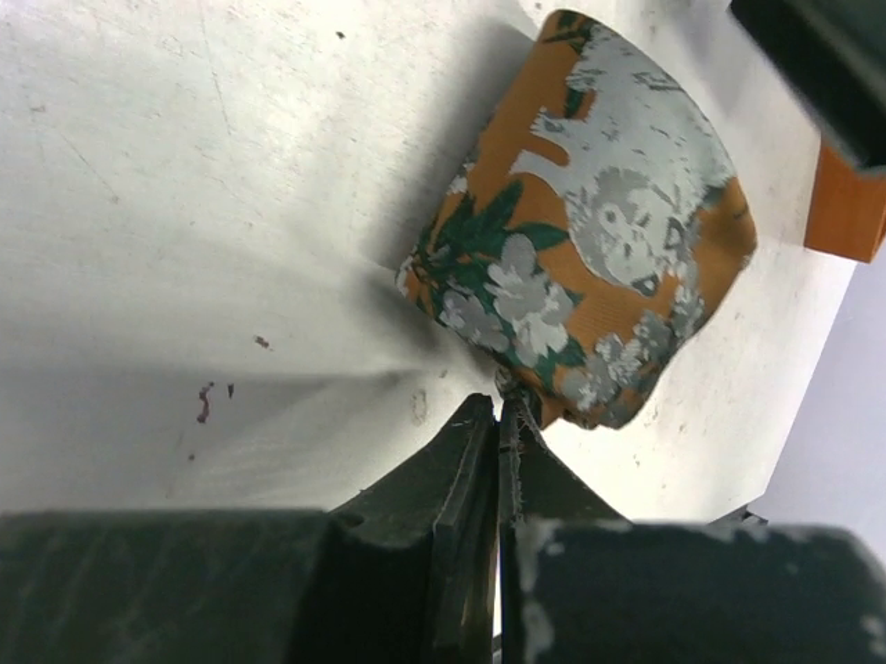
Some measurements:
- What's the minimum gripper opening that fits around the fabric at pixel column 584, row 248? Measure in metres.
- About 0.071 m across.
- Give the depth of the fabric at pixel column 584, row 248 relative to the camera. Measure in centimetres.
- About 12.4 cm.
